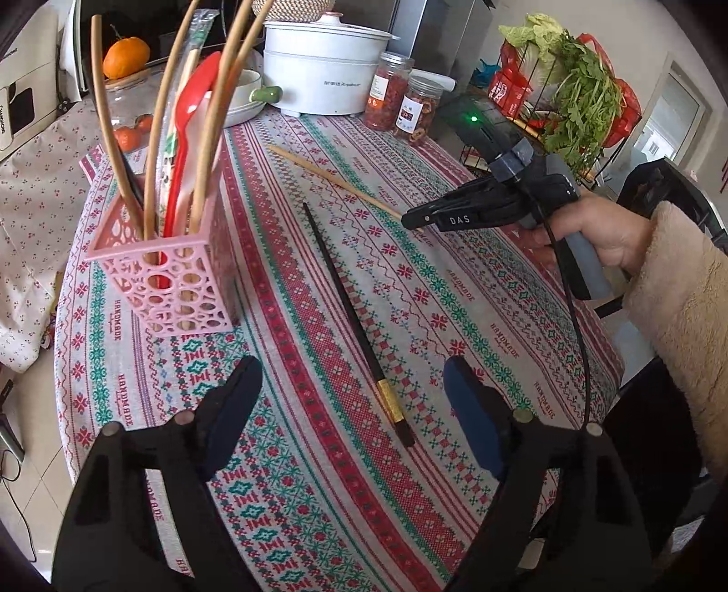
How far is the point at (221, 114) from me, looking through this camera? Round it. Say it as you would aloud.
eleven centimetres

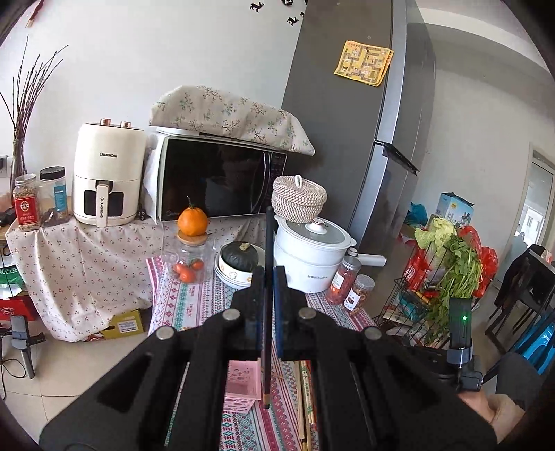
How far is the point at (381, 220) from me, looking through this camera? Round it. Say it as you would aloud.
eighty-six centimetres

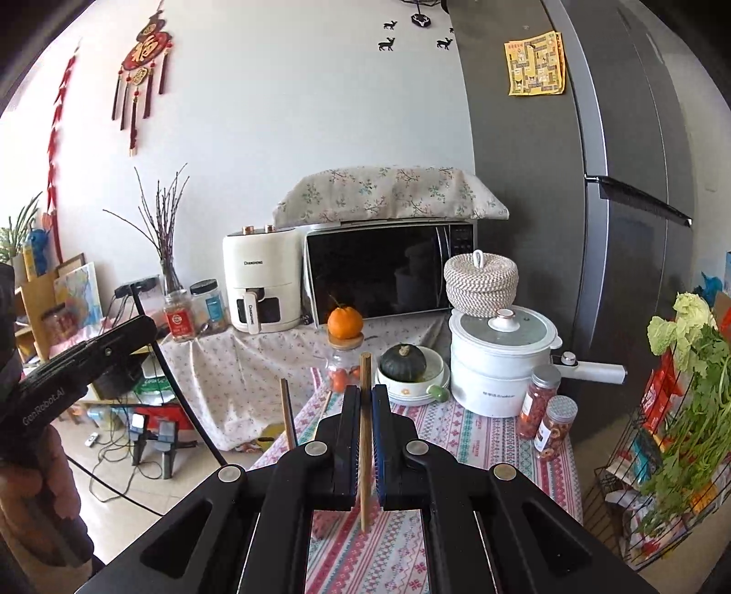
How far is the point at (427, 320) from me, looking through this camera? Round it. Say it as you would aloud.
eighty-three centimetres

